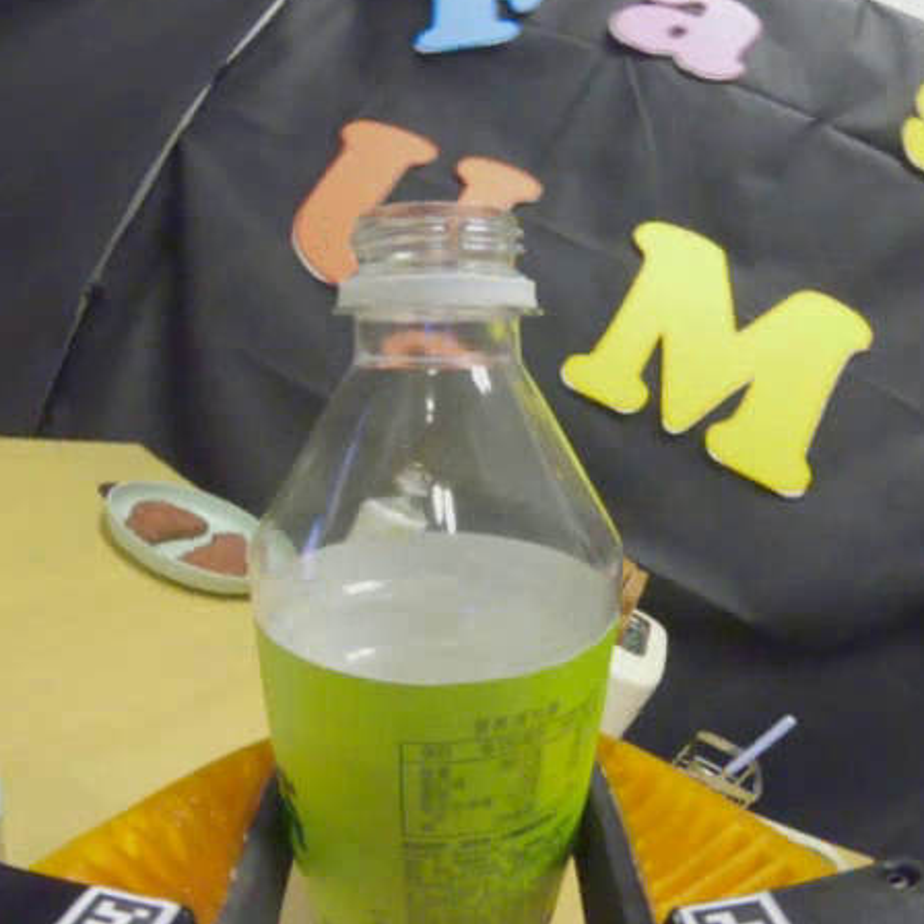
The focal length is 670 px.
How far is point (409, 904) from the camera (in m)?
0.098
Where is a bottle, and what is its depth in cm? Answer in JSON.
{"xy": [438, 559], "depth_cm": 9.1}
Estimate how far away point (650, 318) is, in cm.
76.7
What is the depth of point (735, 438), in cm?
73.5
